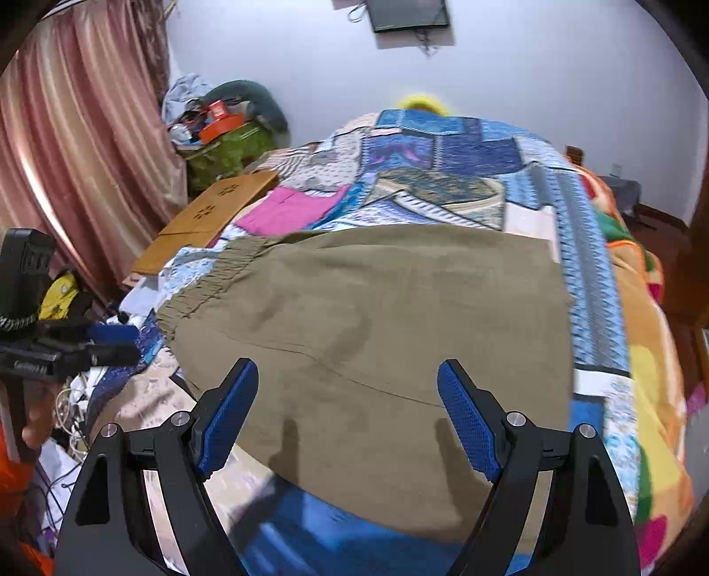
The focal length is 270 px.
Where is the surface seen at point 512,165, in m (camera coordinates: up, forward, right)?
(0.253, 0.434, 0.337)

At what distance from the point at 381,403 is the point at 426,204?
28.2 centimetres

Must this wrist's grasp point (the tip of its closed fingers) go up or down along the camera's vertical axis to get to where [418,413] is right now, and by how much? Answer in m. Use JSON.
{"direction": "down", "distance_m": 0.036}

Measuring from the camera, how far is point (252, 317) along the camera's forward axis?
0.21 m

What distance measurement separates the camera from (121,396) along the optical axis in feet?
0.59

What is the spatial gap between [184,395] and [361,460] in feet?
0.47

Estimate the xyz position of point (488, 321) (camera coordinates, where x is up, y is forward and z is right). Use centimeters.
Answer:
(-2.5, 20.7, 12.1)

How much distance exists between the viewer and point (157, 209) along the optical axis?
51.96 inches

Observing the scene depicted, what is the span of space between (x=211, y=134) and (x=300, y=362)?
156.5 centimetres

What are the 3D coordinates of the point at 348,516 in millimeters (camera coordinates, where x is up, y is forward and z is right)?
(-116, 105, 2)

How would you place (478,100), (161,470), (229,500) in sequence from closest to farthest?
(161,470) < (229,500) < (478,100)

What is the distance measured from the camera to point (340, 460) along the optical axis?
12.7 centimetres

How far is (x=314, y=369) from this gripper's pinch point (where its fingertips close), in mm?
52

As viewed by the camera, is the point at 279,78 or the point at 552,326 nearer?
the point at 552,326

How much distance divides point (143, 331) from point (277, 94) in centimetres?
163.7

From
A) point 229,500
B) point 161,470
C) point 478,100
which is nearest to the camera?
point 161,470

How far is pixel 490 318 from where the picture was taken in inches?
8.22

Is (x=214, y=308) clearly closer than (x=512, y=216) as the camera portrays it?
Yes

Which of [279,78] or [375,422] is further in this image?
[279,78]

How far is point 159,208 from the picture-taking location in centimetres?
133.1

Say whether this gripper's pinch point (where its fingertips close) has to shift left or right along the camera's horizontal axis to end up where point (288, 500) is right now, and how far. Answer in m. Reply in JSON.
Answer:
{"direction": "left", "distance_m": 0.031}

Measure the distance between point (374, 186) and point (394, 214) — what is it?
0.14 m

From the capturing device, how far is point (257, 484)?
11.7cm

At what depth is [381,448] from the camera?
131 millimetres

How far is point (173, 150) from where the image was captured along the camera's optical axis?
52.80 inches

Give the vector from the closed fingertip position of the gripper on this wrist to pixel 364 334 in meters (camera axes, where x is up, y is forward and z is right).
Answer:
(0.005, 0.067, 0.013)

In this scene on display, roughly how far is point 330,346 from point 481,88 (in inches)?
60.05
